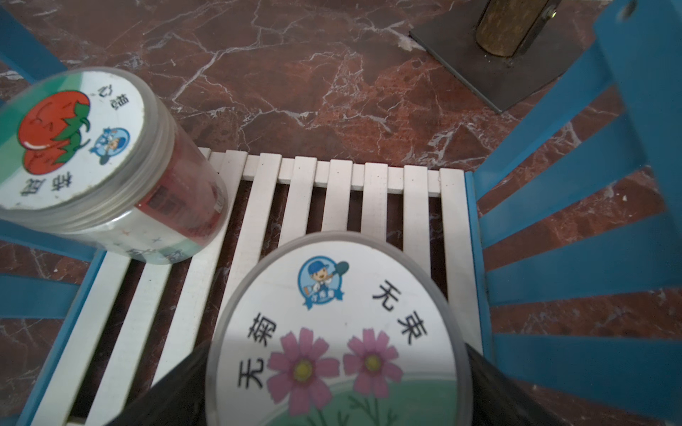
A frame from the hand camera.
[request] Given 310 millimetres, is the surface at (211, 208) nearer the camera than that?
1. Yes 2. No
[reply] 1. Yes
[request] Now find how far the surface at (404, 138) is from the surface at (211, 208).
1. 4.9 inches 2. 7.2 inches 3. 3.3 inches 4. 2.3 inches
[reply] 2. 7.2 inches
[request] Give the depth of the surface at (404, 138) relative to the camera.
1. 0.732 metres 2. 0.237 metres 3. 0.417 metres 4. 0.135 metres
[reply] 2. 0.237 metres
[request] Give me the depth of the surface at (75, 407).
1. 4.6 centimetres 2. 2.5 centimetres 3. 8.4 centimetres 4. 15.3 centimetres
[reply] 4. 15.3 centimetres
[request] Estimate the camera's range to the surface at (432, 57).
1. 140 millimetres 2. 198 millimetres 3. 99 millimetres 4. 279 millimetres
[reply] 4. 279 millimetres
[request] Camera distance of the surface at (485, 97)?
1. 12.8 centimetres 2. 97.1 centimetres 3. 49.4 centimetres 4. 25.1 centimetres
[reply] 4. 25.1 centimetres
